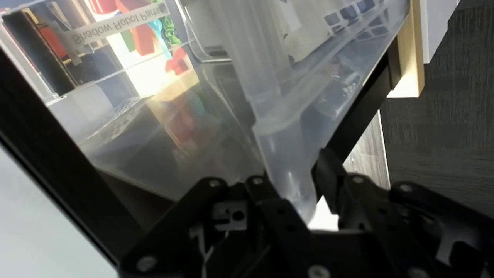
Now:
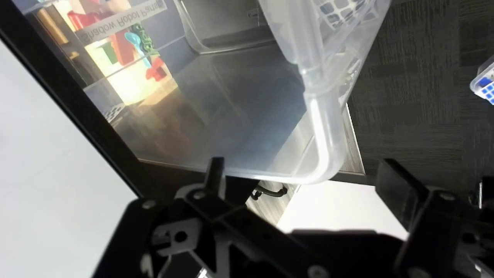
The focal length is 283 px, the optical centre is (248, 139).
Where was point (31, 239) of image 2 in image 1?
out of view
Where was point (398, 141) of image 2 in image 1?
[434, 165]
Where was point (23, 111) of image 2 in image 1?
out of view
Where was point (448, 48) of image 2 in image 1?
out of view
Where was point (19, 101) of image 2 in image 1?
out of view
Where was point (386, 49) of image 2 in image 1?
[434, 61]
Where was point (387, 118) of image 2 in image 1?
[425, 138]
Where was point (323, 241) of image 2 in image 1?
on the gripper
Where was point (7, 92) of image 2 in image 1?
out of view
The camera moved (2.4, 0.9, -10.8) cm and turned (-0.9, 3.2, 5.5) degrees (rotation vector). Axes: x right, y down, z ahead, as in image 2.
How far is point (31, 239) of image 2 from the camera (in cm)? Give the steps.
Match in image 1: out of view, so can't triangulate
Estimated depth: about 20.6 cm
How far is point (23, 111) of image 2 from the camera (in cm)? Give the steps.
Match in image 1: out of view, so can't triangulate
Estimated depth: about 18.2 cm
